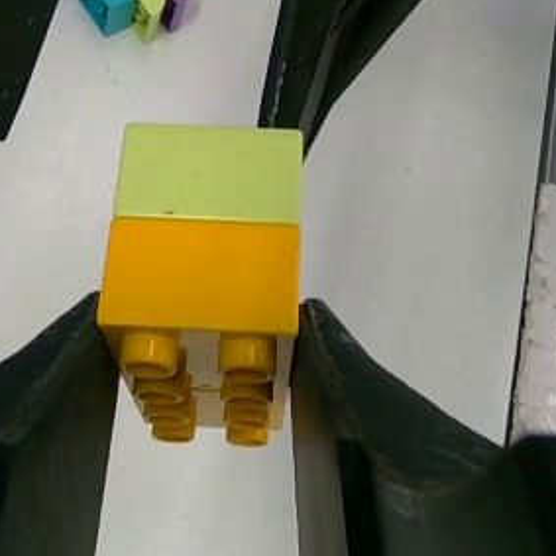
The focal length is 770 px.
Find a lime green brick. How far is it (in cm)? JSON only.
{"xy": [193, 173], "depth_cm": 12.8}
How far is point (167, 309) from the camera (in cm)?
11.6
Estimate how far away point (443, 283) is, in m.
0.479
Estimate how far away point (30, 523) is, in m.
0.084
